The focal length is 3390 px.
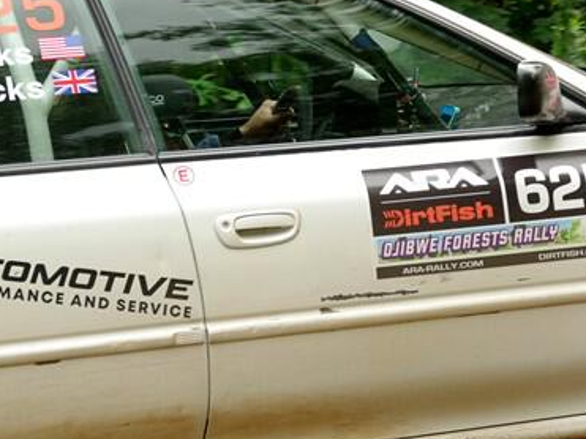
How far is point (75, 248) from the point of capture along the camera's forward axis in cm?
855

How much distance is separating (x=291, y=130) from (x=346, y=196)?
1.14ft

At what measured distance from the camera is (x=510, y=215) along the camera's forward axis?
9150mm

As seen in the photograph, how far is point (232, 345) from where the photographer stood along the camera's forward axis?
883cm

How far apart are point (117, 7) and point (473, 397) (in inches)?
57.0

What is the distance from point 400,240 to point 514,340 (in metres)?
0.50

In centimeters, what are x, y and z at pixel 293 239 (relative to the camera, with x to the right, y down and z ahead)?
(0, 5, 884)

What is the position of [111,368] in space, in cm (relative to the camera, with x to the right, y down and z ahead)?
(-47, 38, 870)

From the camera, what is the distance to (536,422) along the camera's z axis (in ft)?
31.1

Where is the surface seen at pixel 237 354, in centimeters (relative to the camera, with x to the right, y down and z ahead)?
(-14, 35, 885)

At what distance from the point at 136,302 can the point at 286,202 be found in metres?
0.50

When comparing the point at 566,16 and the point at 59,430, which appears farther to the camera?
the point at 566,16

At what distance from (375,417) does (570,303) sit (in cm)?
63

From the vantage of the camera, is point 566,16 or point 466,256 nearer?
point 466,256

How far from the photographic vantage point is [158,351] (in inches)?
344

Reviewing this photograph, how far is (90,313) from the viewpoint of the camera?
861 centimetres

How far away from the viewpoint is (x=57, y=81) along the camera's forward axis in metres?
8.90

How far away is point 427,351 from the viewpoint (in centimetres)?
915

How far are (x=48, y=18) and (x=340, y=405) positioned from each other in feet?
4.25

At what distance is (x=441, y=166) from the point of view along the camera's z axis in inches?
360

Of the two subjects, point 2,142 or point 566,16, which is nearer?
point 2,142
